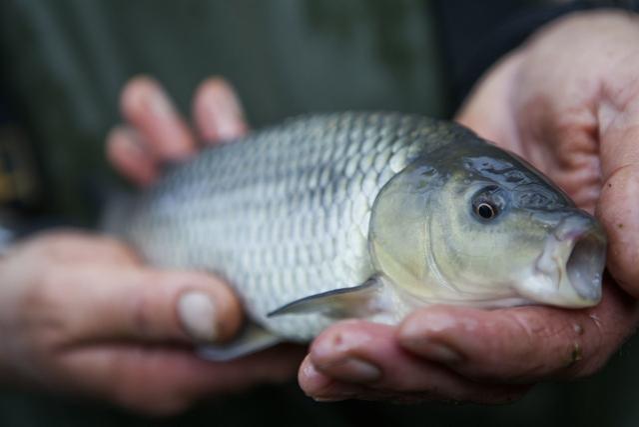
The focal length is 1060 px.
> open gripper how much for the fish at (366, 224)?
My estimate is 7.2 centimetres.
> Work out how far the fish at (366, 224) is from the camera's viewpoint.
It's roughly 37.1 centimetres from the lens.
